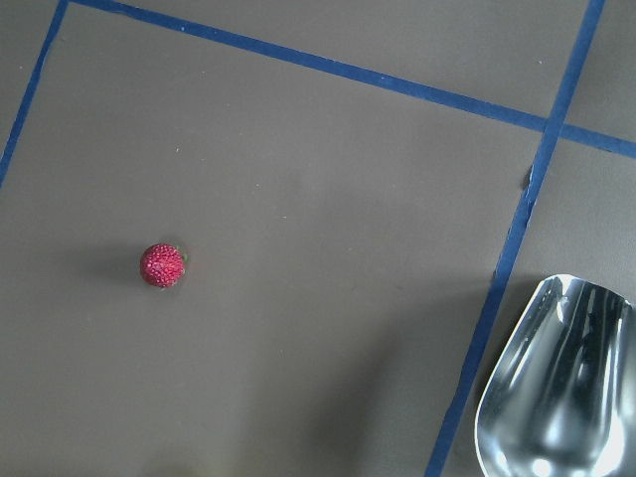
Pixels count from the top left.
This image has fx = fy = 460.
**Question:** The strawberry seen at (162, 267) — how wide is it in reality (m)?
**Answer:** 0.030 metres

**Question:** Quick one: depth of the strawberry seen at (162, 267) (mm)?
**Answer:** 325 millimetres

